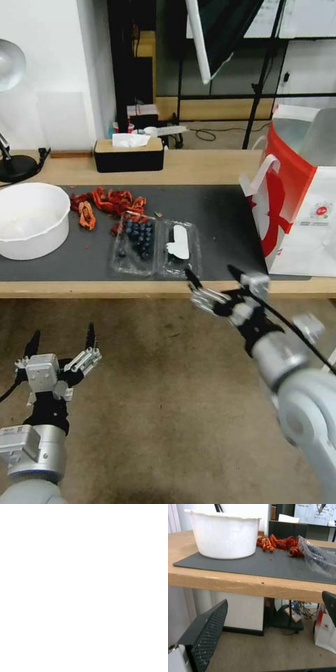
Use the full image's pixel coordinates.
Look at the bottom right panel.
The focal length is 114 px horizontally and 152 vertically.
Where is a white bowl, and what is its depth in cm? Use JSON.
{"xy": [223, 534], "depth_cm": 29.3}
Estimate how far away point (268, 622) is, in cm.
123.5
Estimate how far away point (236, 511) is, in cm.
80.9
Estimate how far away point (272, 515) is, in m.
2.28
